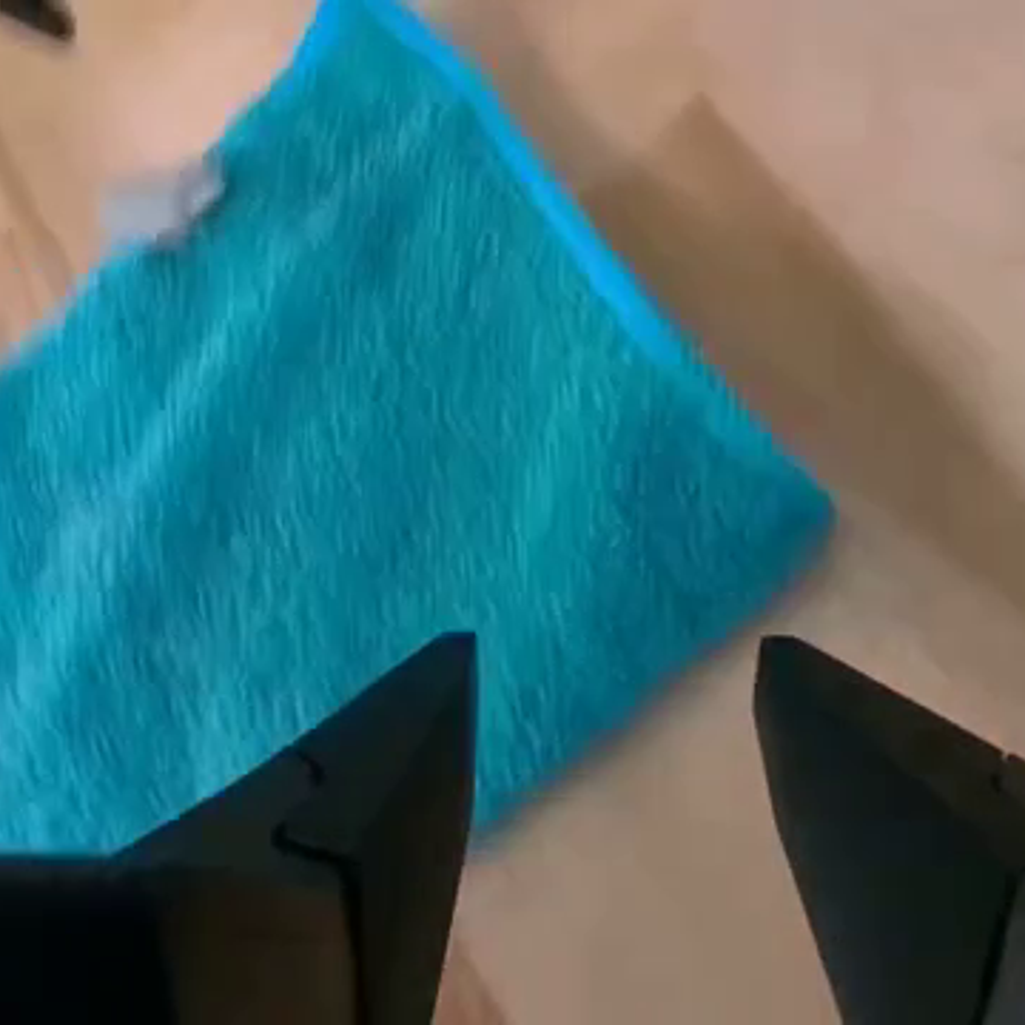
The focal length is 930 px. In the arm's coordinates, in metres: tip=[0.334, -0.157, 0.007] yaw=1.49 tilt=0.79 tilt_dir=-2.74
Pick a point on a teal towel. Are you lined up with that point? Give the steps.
Teal towel: pixel (363, 431)
Going straight down, the gripper lands at: (714, 712)
Offset right in the picture ≈ -0.065 m
Offset up in the picture ≈ 0.056 m
Picture right, in the arm's axes = (cos(yaw), sin(yaw)) = (cos(1.49), sin(1.49)) = (0.081, 0.997)
Picture up, in the arm's axes = (-sin(yaw), cos(yaw)) = (-0.997, 0.081)
Move = offset right × picture right + offset up × picture up = -0.065 × (0.081, 0.997) + 0.056 × (-0.997, 0.081) = (-0.061, -0.060) m
New position = tip + move = (0.334, -0.157) + (-0.061, -0.060) = (0.273, -0.217) m
Distance to move = √((-0.061)² + (-0.060)²) = 0.086 m
Lined up (within 0.02 m)? 0.086 ≥ 0.02, so no
